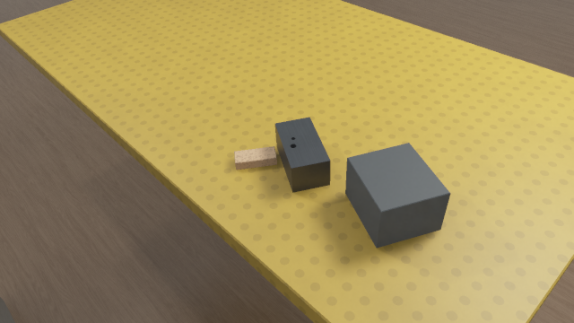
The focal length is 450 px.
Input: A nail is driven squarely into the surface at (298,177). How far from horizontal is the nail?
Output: 0°
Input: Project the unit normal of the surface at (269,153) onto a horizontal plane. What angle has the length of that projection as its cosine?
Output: 89°
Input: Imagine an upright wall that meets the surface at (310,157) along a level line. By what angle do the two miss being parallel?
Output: 90°
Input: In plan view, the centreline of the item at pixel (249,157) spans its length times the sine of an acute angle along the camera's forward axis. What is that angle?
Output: 8°
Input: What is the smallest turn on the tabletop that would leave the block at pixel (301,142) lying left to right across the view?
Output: 77°
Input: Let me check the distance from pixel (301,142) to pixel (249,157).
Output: 83 mm
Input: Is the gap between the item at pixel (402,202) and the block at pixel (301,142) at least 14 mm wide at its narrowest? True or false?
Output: True
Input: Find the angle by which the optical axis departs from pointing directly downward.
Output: 48°
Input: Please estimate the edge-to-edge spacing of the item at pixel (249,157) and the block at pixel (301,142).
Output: 5 mm
